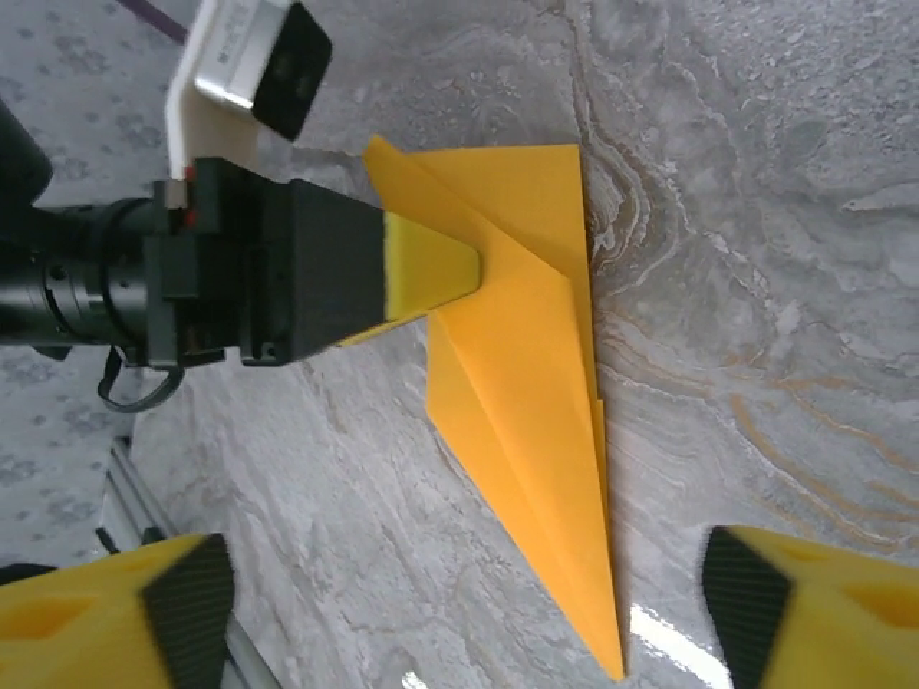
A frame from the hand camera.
* **fingertips to the paper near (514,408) along approach axis:** 10.7 cm
* **lateral gap from the fingertips to the paper:** Right by 1.9 cm
